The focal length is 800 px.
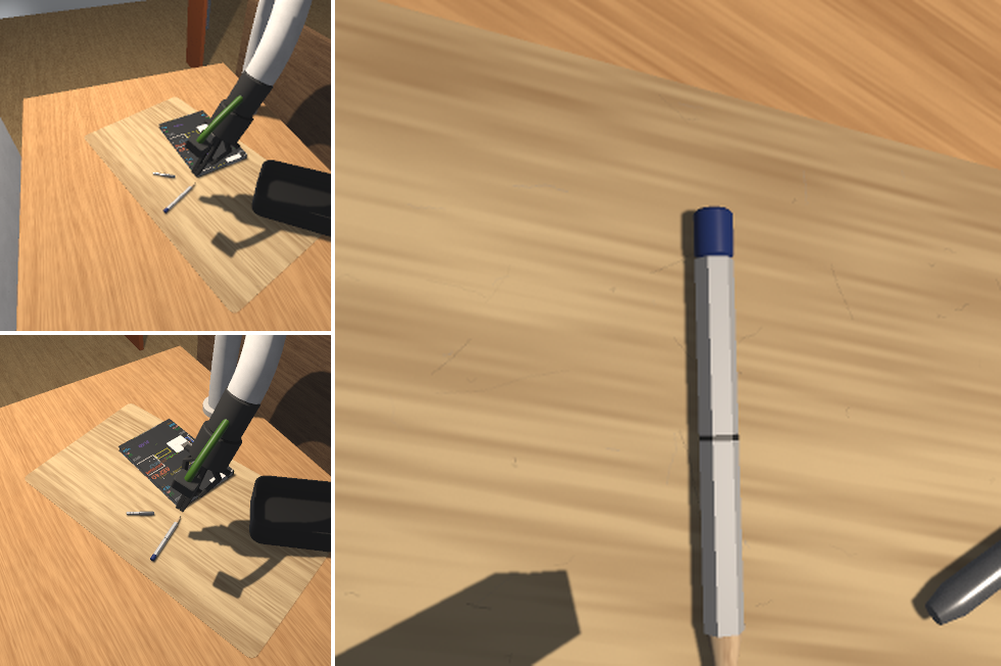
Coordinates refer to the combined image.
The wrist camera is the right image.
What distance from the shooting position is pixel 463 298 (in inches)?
7.94

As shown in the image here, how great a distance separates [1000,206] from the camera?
0.227m

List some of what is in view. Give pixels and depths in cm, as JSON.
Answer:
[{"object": "pencil", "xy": [718, 435], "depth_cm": 19.8}]

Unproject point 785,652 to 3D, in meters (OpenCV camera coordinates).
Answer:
(0.030, 0.082, 0.204)

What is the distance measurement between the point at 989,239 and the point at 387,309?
0.162 meters

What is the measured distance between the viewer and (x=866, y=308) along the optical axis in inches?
8.54

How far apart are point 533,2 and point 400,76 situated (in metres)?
0.039

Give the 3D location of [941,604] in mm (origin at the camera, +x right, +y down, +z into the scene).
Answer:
(71, 71, 203)

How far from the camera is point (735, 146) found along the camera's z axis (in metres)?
0.216

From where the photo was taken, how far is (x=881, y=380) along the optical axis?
0.215 metres

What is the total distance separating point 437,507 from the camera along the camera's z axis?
0.642ft

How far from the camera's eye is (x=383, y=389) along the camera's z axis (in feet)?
0.646

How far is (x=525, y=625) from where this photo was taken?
0.196 m

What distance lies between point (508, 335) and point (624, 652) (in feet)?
0.270

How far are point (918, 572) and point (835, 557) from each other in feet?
0.080
